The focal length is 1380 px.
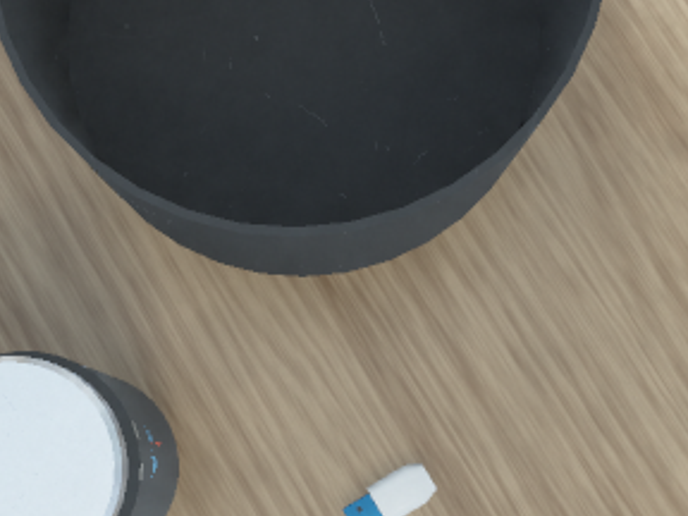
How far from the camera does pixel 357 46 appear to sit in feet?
1.798

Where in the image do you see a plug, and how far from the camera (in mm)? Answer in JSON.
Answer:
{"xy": [390, 498], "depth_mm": 517}

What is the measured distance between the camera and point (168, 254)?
0.539 meters

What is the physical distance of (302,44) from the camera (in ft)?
1.798

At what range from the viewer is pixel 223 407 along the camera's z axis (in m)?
0.531

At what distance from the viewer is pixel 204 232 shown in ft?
1.474

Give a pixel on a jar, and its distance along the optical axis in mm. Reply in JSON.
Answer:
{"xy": [34, 469], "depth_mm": 396}

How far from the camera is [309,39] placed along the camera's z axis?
0.548 metres
